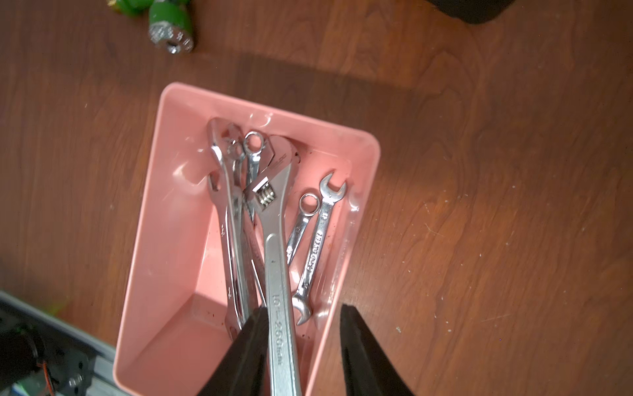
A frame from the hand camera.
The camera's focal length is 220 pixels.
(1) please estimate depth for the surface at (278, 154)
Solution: Around 210 mm
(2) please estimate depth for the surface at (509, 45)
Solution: Around 194 mm
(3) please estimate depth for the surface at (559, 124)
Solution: Around 192 mm
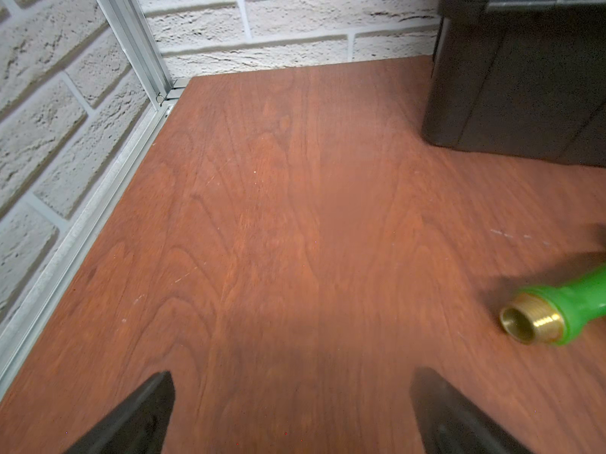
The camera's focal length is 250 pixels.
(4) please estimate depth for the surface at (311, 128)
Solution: Around 278 mm
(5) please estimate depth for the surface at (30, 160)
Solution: Around 225 mm
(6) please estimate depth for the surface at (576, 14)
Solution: Around 136 mm
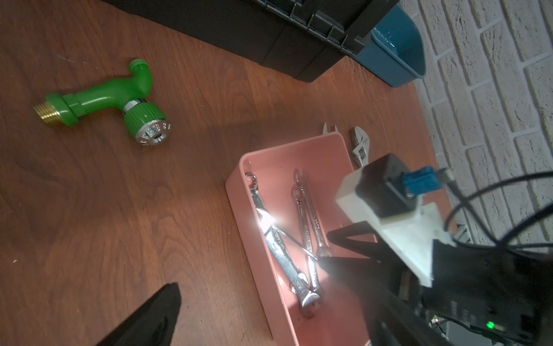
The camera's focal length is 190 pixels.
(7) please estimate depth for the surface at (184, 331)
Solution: Around 208 mm
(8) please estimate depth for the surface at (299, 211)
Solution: Around 304 mm
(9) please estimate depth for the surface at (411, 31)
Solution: Around 523 mm
